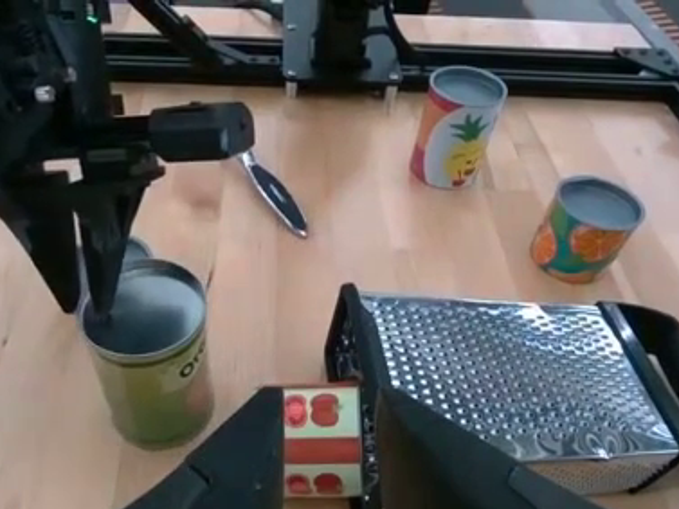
Operator: Let's figure out how wide the pineapple can at (467, 92) is. Report lengths in centimetres. Just the number.
Robot: 5.8
Operator: how long is the pineapple can at (467, 92)
Report lengths in centimetres. Just the number.
Robot: 10.1
